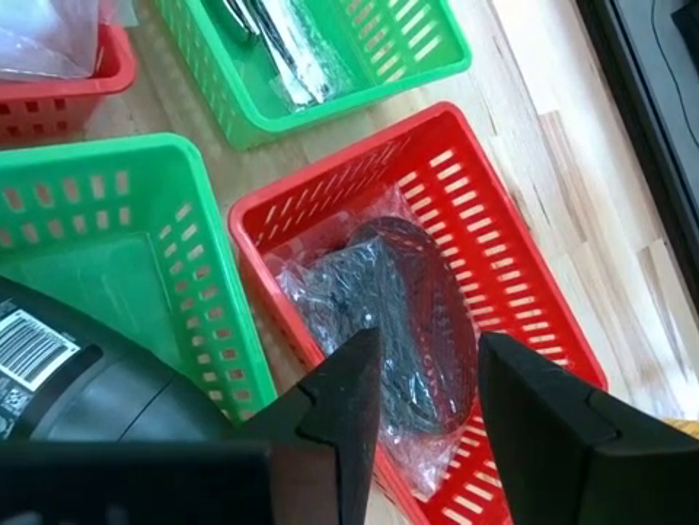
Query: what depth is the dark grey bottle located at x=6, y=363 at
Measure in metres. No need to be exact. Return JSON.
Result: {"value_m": 0.14}
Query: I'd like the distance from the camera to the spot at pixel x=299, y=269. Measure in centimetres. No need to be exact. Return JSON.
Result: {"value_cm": 17}
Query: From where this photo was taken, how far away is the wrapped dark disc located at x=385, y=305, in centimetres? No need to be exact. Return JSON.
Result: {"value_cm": 18}
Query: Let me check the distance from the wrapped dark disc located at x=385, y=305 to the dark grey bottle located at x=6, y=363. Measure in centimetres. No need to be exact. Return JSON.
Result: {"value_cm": 12}
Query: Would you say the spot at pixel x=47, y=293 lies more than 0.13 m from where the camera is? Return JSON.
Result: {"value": true}
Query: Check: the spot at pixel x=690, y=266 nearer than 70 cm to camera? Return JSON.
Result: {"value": true}
